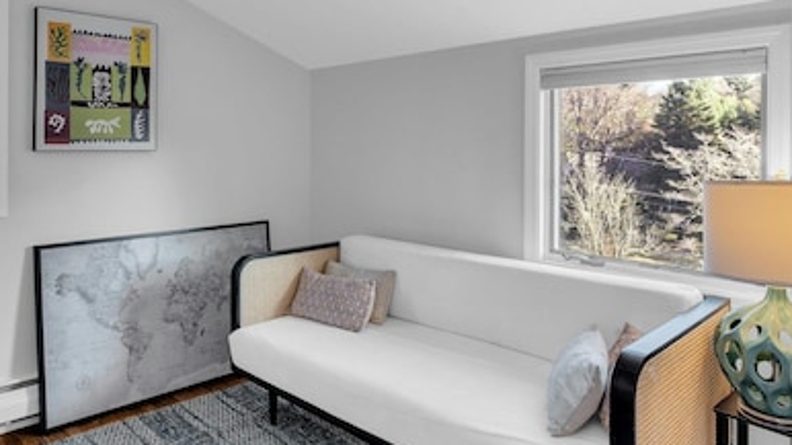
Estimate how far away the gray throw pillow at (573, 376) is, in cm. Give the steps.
Edges: (588, 329), (566, 436)
True size: about 32.9 cm
Size in the image = sqrt((588 - 566)^2 + (436 - 329)^2) = 109 px
Focal length: about 610 px
Depth = focal length * true size / size in the image = 610 * 32.9 / 109 = 184.1 cm
